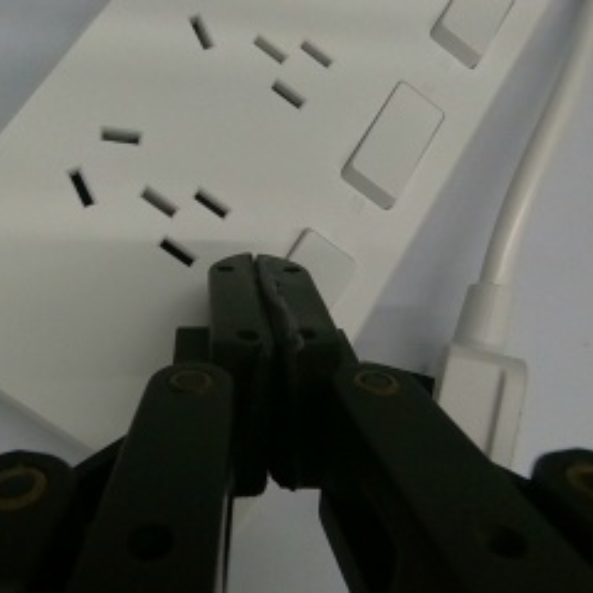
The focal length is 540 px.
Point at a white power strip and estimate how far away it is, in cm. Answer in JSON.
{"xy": [238, 127], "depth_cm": 11.5}
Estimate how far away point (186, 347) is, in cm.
8.6
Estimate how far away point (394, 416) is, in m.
0.067
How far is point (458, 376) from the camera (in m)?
0.111
